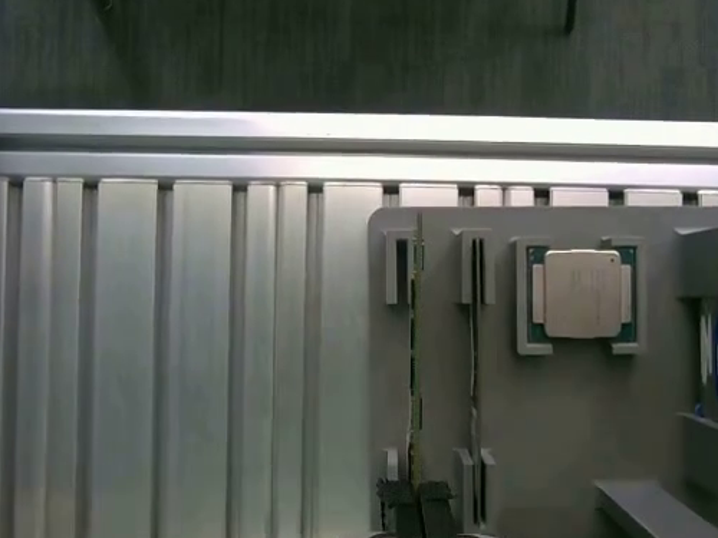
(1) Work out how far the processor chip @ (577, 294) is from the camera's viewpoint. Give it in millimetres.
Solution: 272 millimetres
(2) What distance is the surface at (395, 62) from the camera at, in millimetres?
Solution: 1167 millimetres
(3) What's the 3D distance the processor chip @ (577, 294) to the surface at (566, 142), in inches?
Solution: 3.3 inches
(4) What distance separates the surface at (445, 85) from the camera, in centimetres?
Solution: 116.2 centimetres
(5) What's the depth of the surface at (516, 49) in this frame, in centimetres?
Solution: 116.4 centimetres
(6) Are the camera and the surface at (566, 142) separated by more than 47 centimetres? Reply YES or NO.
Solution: NO
